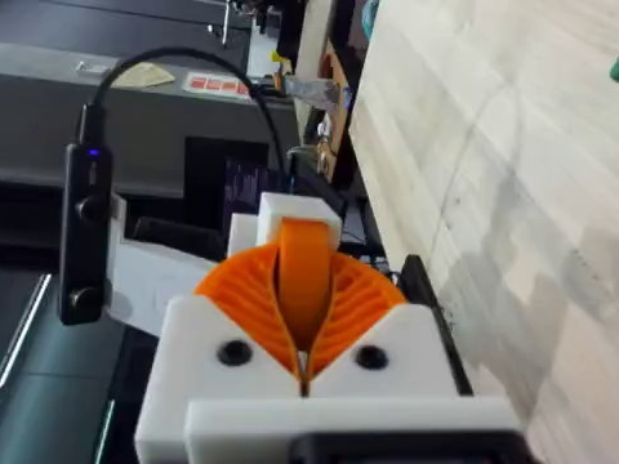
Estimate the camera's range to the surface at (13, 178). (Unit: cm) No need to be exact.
Depth: 315 cm.
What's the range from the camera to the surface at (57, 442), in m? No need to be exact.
The surface at (57, 442) sits about 3.21 m away.
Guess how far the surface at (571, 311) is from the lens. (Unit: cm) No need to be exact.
Maybe 27 cm.
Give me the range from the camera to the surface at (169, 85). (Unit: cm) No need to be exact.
Its depth is about 299 cm.
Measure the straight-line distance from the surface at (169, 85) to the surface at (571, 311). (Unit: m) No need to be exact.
About 3.07 m.
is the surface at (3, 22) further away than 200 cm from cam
Yes.
